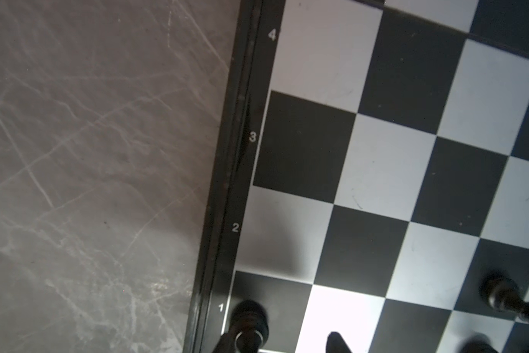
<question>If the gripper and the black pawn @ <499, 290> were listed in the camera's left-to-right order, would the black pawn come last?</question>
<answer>yes</answer>
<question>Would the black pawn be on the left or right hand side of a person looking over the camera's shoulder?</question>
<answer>right</answer>
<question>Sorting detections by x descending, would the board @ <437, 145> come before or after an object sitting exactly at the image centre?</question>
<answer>before</answer>
